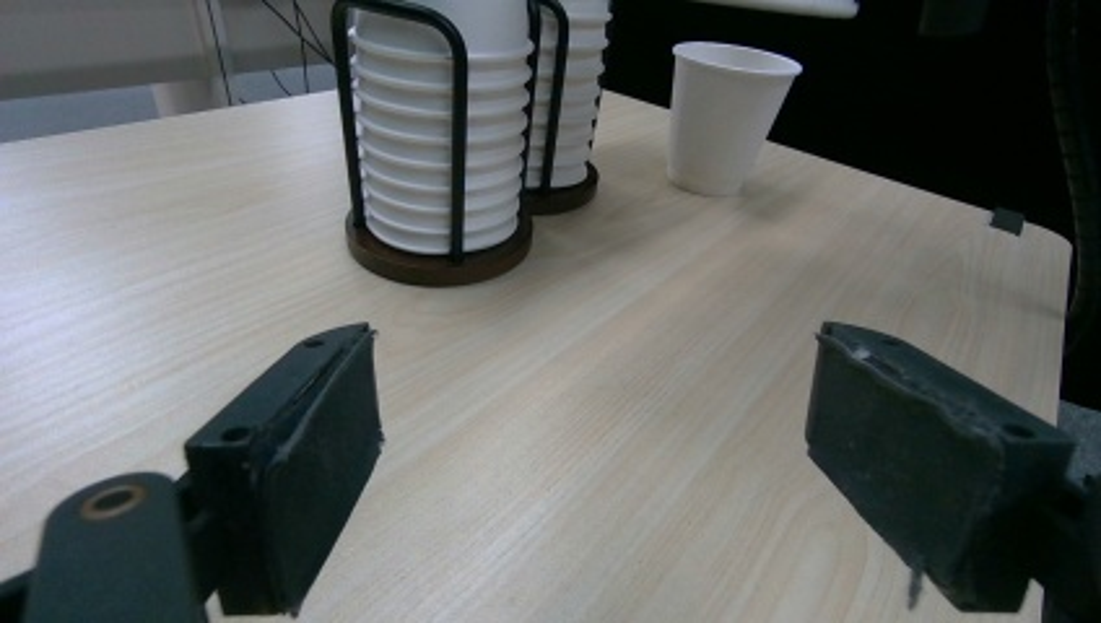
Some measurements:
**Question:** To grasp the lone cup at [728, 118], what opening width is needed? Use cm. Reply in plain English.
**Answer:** From the image, the width of the lone cup at [728, 118] is estimated at 7 centimeters.

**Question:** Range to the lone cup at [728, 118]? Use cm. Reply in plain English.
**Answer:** From the viewpoint of this photo, the lone cup at [728, 118] is 38 centimeters away.

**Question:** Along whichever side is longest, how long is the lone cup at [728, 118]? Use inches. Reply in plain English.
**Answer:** The real-world length of the lone cup at [728, 118] comes to approximately 4 inches.

